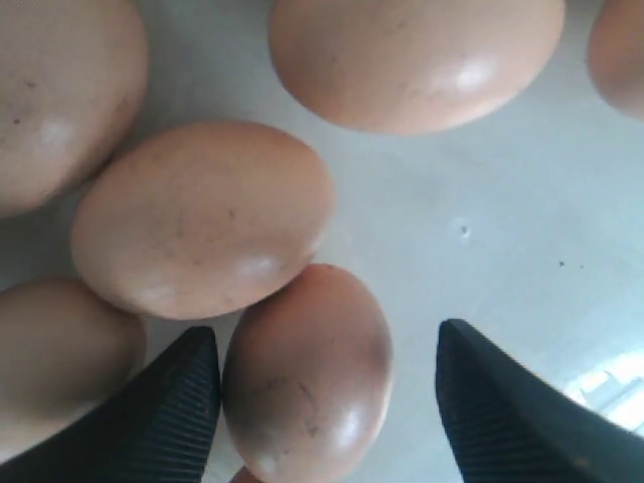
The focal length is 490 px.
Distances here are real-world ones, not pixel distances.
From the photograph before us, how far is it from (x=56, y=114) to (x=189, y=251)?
0.111 feet

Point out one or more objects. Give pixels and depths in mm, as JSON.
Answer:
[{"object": "box floor", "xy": [483, 243], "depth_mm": 150}]

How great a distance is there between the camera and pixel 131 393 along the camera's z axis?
86 mm

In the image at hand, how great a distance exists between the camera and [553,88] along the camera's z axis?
13.6cm

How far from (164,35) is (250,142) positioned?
4.5cm

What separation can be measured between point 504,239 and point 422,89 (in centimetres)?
7.6

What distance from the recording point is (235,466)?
0.167 m

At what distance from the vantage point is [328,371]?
0.104 m

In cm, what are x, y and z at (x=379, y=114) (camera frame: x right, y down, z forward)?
(1.1, -2.1, 9.6)

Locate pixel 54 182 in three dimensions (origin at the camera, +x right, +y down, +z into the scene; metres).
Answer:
(-0.053, -0.008, 0.099)

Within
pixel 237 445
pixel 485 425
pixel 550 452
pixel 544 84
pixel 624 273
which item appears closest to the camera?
pixel 550 452

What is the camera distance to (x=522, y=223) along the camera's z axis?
0.488 ft

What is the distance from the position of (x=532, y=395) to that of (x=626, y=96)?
6.6 centimetres

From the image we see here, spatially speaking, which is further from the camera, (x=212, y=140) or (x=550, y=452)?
(x=212, y=140)

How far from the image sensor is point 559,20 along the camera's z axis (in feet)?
0.311

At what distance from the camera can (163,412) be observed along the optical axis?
0.083 m

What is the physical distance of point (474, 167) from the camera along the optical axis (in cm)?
14.1

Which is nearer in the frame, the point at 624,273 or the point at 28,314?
the point at 28,314
